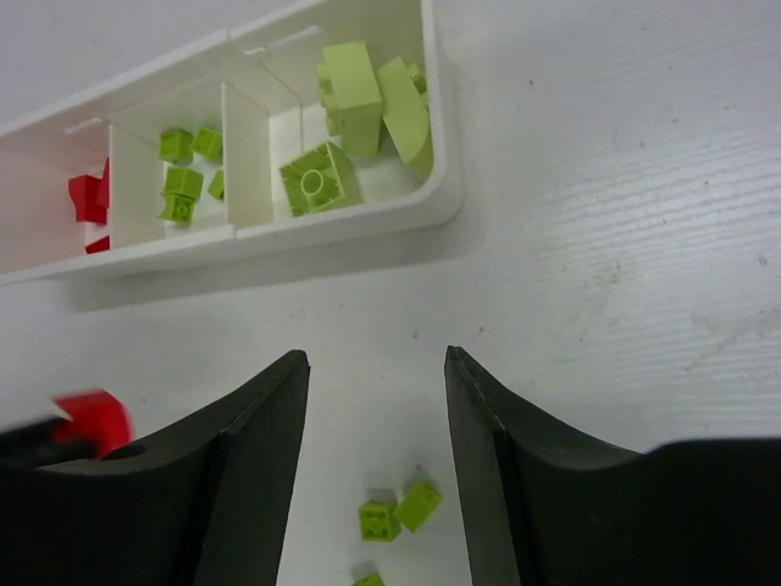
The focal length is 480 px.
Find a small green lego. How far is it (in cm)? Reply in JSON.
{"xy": [421, 499], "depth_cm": 21.8}
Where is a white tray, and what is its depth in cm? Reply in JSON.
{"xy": [245, 79], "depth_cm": 24.7}
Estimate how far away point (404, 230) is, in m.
0.24
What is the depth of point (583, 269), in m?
0.21
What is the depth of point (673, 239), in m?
0.20
